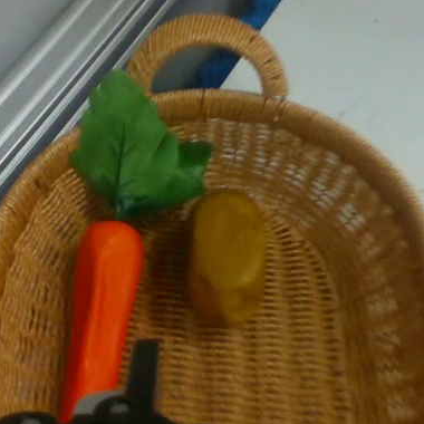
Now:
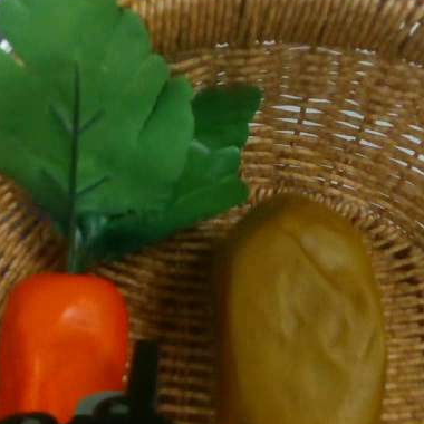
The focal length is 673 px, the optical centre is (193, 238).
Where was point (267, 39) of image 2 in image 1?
[214, 117]
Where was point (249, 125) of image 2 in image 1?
[207, 164]
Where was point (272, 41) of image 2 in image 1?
[217, 119]
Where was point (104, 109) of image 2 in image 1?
[135, 145]
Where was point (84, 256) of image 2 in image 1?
[121, 217]
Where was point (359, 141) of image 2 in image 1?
[263, 174]
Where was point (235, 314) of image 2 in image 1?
[195, 229]
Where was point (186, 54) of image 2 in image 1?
[175, 123]
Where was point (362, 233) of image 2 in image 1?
[265, 221]
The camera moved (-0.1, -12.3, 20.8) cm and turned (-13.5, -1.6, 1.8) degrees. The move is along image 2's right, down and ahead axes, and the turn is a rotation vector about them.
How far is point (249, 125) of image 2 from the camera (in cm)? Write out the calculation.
Same point in image 1: (207, 164)
Lens distortion: small
Corrected for the turn = (207, 164) rotated by (13.5, 1.6, -1.8) degrees = (222, -5)
Disparity in y = -5 - 125 = -130 px
Pixels from centre = -5 - 238 = -243 px
Depth = (focal length × move down - pixels from centre × move ahead) / disparity = (673 × (-12.3) - (-243) × 20.8) / (-130) = (-8277.9 - (-5054.4)) / (-130) = -3223.5 / (-130) = 24.8 cm
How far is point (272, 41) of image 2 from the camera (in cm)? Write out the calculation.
Same point in image 1: (217, 119)
Lens distortion: small
Corrected for the turn = (217, 119) rotated by (13.5, 1.6, -1.8) degrees = (232, -56)
Disparity in y = -56 - 41 = -97 px
Pixels from centre = -56 - 238 = -294 px
Depth = (focal length × move down - pixels from centre × move ahead) / disparity = (673 × (-12.3) - (-294) × 20.8) / (-97) = (-8277.9 - (-6115.2)) / (-97) = -2162.7 / (-97) = 22.3 cm
